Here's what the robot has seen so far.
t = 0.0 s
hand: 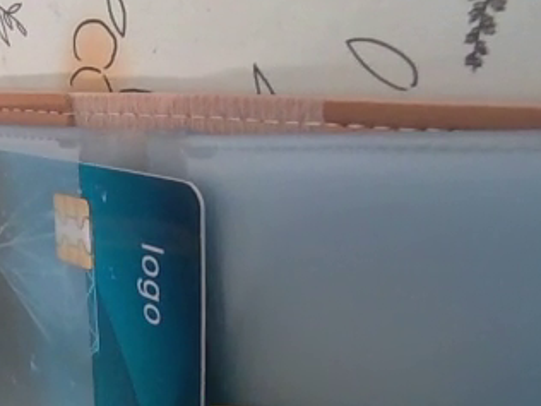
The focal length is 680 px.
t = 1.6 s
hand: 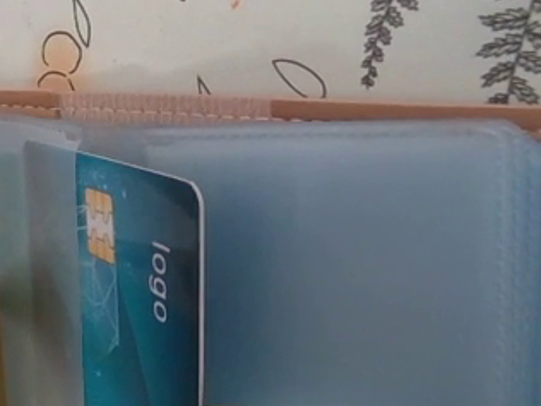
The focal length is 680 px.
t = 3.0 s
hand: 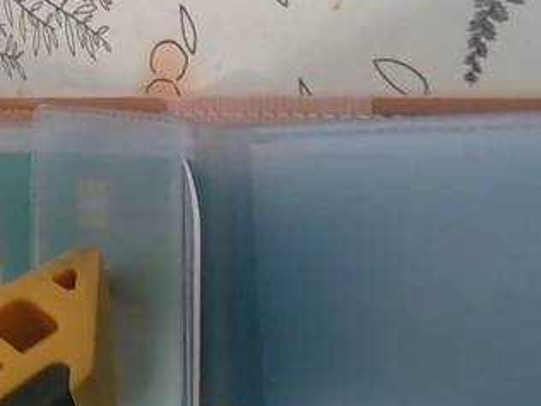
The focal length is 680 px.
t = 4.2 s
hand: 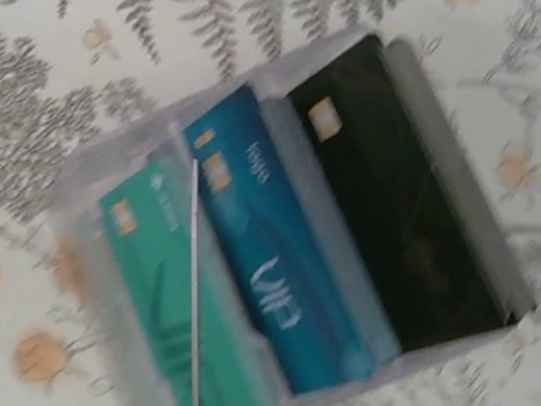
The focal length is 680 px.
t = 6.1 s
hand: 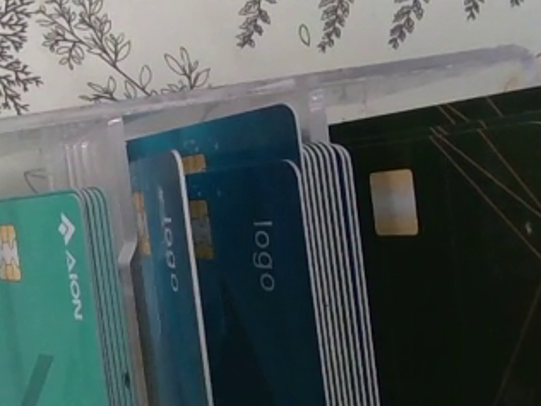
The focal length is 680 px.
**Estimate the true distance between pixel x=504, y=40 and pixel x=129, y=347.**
4.9 inches

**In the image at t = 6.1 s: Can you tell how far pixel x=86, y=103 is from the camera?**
6.3 inches

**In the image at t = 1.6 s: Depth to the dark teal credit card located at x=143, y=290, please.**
4.1 inches

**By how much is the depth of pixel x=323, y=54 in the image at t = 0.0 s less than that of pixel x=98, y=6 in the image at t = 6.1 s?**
2.8 inches

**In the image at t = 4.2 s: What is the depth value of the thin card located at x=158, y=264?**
8.5 inches

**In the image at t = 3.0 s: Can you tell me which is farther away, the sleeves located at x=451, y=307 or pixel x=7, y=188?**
pixel x=7, y=188

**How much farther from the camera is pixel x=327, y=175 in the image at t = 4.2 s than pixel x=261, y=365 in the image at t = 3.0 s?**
3.6 inches

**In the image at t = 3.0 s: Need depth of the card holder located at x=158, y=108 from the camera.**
5.3 inches

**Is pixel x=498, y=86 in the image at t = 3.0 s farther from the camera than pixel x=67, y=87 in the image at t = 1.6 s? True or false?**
false

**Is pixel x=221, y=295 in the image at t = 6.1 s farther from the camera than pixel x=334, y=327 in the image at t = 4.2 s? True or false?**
false

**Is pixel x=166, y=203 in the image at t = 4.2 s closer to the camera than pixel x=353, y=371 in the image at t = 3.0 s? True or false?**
false

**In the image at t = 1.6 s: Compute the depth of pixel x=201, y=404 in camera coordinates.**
3.9 inches

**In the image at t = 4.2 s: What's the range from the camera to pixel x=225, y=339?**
8.0 inches

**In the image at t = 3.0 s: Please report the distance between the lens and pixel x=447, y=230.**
4.1 inches

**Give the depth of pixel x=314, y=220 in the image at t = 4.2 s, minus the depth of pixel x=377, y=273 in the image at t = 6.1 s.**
3.2 inches

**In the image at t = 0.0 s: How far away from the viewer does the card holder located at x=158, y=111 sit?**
4.0 inches

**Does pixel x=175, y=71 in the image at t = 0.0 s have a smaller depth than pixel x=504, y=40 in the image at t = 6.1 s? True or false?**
true

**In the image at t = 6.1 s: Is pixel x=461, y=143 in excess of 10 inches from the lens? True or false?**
false

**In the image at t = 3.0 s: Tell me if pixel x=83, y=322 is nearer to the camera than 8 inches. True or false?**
true

